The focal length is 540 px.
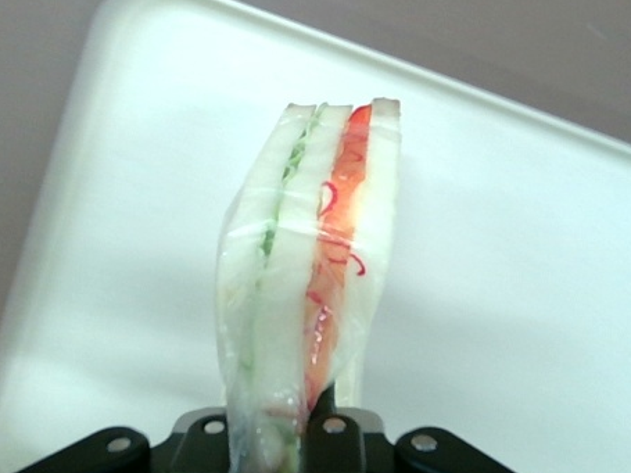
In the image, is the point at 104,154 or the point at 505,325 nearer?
the point at 104,154

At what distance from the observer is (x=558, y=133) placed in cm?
28.3

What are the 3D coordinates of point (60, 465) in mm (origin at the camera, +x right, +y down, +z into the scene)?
(-49, 44, 107)

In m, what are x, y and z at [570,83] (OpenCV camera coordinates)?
(0.138, -0.083, 0.282)

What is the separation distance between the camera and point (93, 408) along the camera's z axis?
27.9 centimetres

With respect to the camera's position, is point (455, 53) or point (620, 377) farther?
point (620, 377)

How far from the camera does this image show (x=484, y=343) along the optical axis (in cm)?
29.1

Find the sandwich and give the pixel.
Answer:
(307, 289)

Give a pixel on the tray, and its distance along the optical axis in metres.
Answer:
(549,276), 0.291 metres

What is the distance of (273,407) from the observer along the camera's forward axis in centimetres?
12.5

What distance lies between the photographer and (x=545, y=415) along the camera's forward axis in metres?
0.299

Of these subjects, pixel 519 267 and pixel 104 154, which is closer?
pixel 104 154

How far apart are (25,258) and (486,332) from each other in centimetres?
24.1

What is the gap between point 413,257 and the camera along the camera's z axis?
11.10 inches

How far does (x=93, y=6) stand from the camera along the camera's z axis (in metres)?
0.261

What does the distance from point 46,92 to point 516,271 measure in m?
0.258

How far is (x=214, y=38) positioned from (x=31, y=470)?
213 millimetres

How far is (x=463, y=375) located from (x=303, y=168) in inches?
7.26

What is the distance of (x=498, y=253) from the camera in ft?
0.939
